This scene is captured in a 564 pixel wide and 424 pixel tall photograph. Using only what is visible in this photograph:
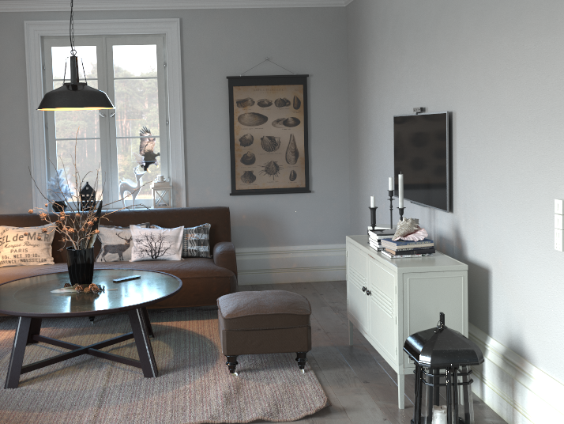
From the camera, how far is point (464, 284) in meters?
3.78

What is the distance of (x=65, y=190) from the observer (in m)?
6.45

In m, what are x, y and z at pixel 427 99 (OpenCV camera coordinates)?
(0.95, -0.74, 4.64)

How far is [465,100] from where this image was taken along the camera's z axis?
159 inches

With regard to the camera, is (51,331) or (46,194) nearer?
(51,331)

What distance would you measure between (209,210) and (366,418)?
2888 mm

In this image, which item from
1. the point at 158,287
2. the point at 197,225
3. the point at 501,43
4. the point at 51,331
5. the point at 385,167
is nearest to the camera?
the point at 501,43

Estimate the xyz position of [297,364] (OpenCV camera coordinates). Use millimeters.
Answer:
(94, 958, 4488)

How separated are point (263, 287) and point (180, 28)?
2571mm

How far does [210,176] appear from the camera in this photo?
6.70m

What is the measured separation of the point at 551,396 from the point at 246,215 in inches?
156

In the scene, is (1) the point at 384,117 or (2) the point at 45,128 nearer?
(1) the point at 384,117

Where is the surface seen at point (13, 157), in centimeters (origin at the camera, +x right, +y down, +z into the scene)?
(-252, -51, 641)

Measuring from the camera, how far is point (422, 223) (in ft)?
16.0

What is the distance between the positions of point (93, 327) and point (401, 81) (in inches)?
117

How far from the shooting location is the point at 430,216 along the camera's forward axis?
4.69 metres

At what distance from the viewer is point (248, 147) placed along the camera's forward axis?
263 inches

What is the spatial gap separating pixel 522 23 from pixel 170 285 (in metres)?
2.66

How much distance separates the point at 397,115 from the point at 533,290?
2097mm

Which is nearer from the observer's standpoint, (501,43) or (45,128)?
(501,43)

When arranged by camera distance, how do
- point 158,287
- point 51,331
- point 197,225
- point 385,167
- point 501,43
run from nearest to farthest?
point 501,43 < point 158,287 < point 51,331 < point 385,167 < point 197,225

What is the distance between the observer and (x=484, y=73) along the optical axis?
3.77 meters

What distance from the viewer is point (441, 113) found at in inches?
170
